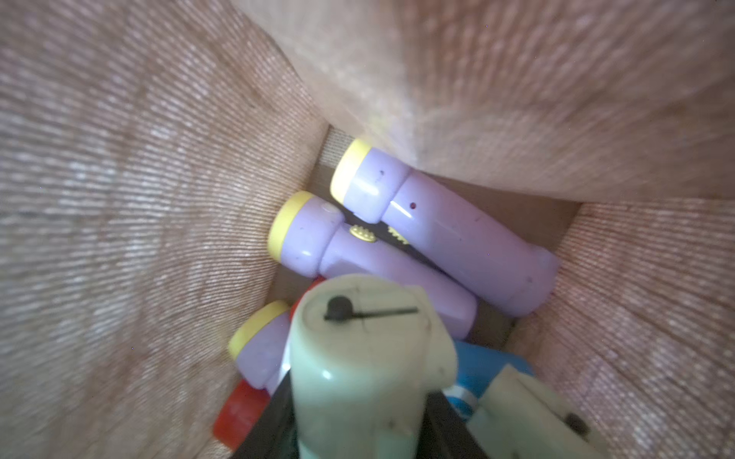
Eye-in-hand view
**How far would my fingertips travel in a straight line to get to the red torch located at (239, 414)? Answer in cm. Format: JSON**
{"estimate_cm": 12.0}

